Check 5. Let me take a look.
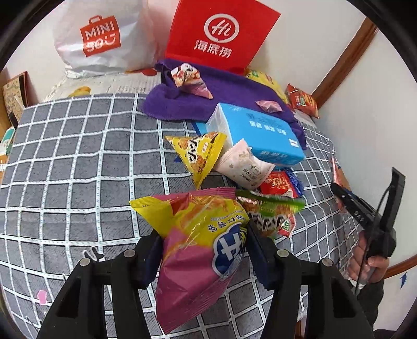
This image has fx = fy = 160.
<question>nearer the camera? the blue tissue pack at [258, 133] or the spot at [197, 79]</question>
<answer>The blue tissue pack at [258, 133].</answer>
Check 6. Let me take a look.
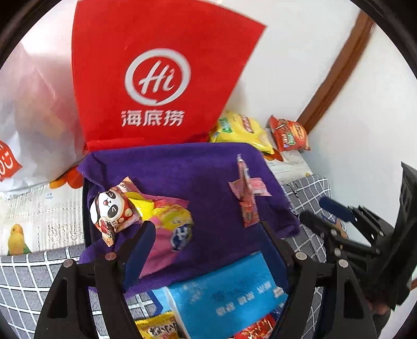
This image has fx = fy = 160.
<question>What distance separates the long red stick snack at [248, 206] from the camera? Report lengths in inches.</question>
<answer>About 9.9 inches.</answer>
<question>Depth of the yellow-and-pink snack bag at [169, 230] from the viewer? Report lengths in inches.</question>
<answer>About 5.8 inches.</answer>
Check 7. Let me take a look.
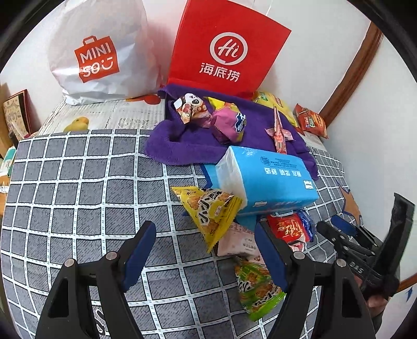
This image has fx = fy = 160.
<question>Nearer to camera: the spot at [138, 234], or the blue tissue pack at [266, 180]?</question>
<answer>The spot at [138, 234].</answer>
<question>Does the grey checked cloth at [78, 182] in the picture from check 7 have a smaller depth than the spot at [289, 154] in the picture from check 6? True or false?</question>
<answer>True.</answer>
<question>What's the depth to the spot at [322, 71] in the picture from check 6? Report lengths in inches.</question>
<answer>About 15.2 inches.</answer>
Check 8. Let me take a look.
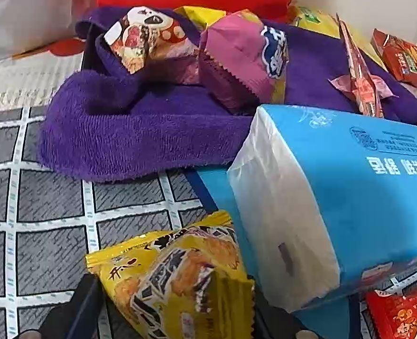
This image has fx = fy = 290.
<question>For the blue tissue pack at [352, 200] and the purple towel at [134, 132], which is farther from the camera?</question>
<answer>The purple towel.</answer>
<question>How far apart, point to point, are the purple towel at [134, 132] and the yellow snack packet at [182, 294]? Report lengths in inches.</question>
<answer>About 3.2 inches.</answer>
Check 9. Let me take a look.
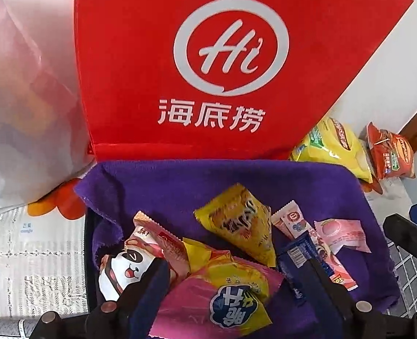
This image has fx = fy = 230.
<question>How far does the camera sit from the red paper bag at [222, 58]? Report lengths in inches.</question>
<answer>About 6.0 inches.</answer>
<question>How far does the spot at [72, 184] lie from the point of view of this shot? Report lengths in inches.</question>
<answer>About 8.7 inches.</answer>
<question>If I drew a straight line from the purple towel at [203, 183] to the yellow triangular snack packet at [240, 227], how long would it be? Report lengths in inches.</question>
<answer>About 2.8 inches.</answer>
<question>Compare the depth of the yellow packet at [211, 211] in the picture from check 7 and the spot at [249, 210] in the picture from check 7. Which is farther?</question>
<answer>The spot at [249, 210] in the picture from check 7.</answer>
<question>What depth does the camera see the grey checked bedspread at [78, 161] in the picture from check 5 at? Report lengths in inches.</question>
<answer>About 6.3 inches.</answer>
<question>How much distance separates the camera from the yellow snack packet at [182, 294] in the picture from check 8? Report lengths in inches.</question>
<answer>About 3.0 inches.</answer>
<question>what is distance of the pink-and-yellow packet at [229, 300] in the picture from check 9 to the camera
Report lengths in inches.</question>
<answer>About 4.8 inches.</answer>
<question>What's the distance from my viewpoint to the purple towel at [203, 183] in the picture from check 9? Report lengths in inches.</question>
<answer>About 9.5 inches.</answer>
